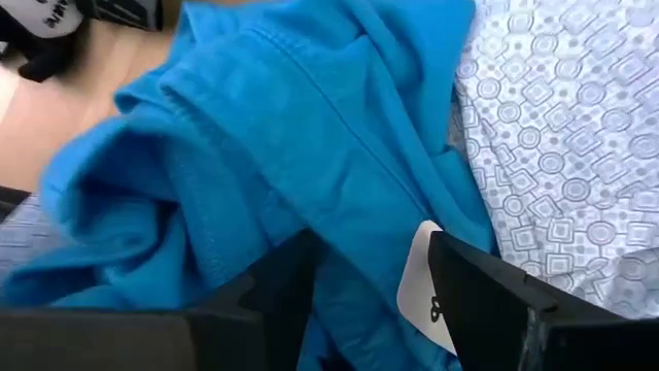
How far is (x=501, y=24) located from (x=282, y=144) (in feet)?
0.30

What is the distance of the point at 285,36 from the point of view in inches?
4.46

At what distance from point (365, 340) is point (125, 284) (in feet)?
0.25

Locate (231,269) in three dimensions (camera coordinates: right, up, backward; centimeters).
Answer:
(-3.2, -2.5, -10.5)

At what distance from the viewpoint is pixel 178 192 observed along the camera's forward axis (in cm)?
10.2

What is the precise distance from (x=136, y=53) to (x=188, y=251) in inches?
5.37

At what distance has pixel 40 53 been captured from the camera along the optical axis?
175 millimetres

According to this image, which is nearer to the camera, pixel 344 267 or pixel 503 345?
pixel 503 345

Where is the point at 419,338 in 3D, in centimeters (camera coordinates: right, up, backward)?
(2.9, -5.0, -11.2)

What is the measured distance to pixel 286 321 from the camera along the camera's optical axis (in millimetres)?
72

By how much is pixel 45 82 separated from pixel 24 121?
0.03m

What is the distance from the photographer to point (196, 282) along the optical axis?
10.4cm

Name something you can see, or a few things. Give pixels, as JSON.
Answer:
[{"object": "white tag", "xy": [427, 283]}]

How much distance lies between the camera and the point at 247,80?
106mm

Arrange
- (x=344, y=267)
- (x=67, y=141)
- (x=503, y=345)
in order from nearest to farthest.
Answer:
(x=503, y=345), (x=344, y=267), (x=67, y=141)

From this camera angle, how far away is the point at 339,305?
114 mm

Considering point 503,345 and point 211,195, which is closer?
point 503,345

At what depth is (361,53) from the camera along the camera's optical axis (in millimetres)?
119
